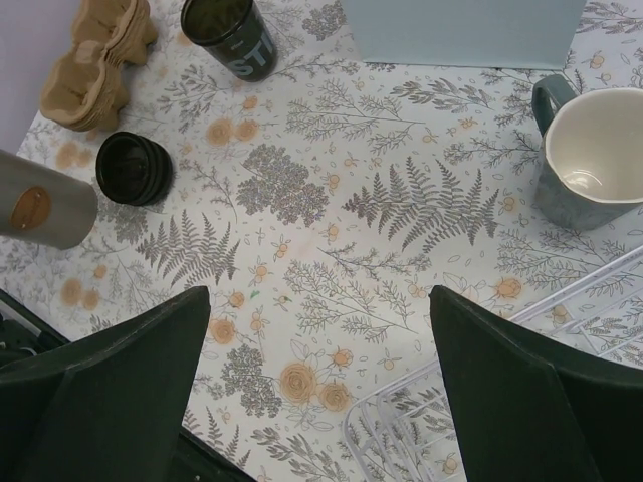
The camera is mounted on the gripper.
1. If a marble started at the grey handled mug at 590,181 and rolled straight toward the left edge of the photo, would it cross the photo's centre line?
[1] no
[2] yes
2
2. Shifting the dark brown lidless cup at 228,27 which way, left or right in the camera view, would widen the horizontal gap between it and the grey handled mug at 590,181?
[1] left
[2] right
1
